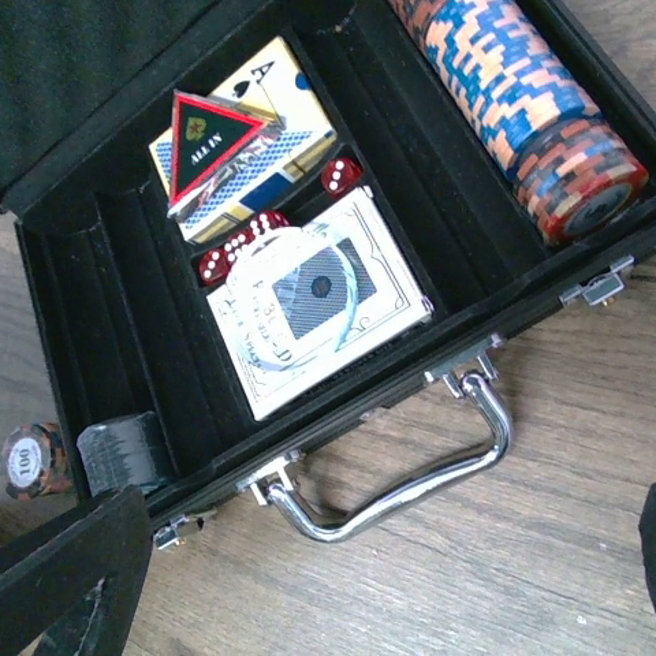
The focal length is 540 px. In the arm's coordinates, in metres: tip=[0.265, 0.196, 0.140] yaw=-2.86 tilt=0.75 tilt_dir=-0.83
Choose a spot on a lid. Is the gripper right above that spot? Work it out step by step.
Lid: pixel (37, 67)
Spot straight below the gripper: (517, 482)
Gap right in the image ≈ -0.207 m
Gap up in the image ≈ 0.193 m
Image right, in the arm's axes = (cos(yaw), sin(yaw)) = (cos(-2.86), sin(-2.86)) = (-0.961, -0.278)
Image up, in the arm's axes = (-sin(yaw), cos(yaw)) = (0.278, -0.961)
Move = gap right × image right + gap up × image up = -0.207 × (-0.961, -0.278) + 0.193 × (0.278, -0.961) = (0.253, -0.128) m
New position = tip + move = (0.265, 0.196) + (0.253, -0.128) = (0.518, 0.068) m
Distance to move = √(0.253² + (-0.128)²) = 0.284 m
Lined up (within 0.02 m)? 0.284 ≥ 0.02, so no
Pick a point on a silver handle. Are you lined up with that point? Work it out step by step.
Silver handle: pixel (465, 463)
Spot straight below the gripper: (517, 482)
Gap right in the image ≈ -0.019 m
Gap up in the image ≈ 0.007 m
Image right, in the arm's axes = (cos(yaw), sin(yaw)) = (cos(-2.86), sin(-2.86)) = (-0.961, -0.278)
Image up, in the arm's axes = (-sin(yaw), cos(yaw)) = (0.278, -0.961)
Move = gap right × image right + gap up × image up = -0.019 × (-0.961, -0.278) + 0.007 × (0.278, -0.961) = (0.020, -0.001) m
New position = tip + move = (0.265, 0.196) + (0.020, -0.001) = (0.285, 0.195) m
Distance to move = √(0.020² + (-0.001)²) = 0.02002 m
Lined up (within 0.02 m)? 0.02002 ≥ 0.02, so no
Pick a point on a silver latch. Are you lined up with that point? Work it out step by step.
Silver latch: pixel (602, 290)
Spot straight below the gripper: (517, 482)
Gap right in the image ≈ 0.037 m
Gap up in the image ≈ 0.065 m
Image right, in the arm's axes = (cos(yaw), sin(yaw)) = (cos(-2.86), sin(-2.86)) = (-0.961, -0.278)
Image up, in the arm's axes = (-sin(yaw), cos(yaw)) = (0.278, -0.961)
Move = gap right × image right + gap up × image up = 0.037 × (-0.961, -0.278) + 0.065 × (0.278, -0.961) = (-0.017, -0.073) m
New position = tip + move = (0.265, 0.196) + (-0.017, -0.073) = (0.248, 0.123) m
Distance to move = √((-0.017)² + (-0.073)²) = 0.075 m
Lined up (within 0.02 m)? 0.075 ≥ 0.02, so no
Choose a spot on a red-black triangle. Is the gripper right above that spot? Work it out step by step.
Red-black triangle: pixel (211, 130)
Spot straight below the gripper: (517, 482)
Gap right in the image ≈ -0.128 m
Gap up in the image ≈ 0.159 m
Image right, in the arm's axes = (cos(yaw), sin(yaw)) = (cos(-2.86), sin(-2.86)) = (-0.961, -0.278)
Image up, in the arm's axes = (-sin(yaw), cos(yaw)) = (0.278, -0.961)
Move = gap right × image right + gap up × image up = -0.128 × (-0.961, -0.278) + 0.159 × (0.278, -0.961) = (0.167, -0.117) m
New position = tip + move = (0.265, 0.196) + (0.167, -0.117) = (0.432, 0.079) m
Distance to move = √(0.167² + (-0.117)²) = 0.204 m
Lined up (within 0.02 m)? 0.204 ≥ 0.02, so no
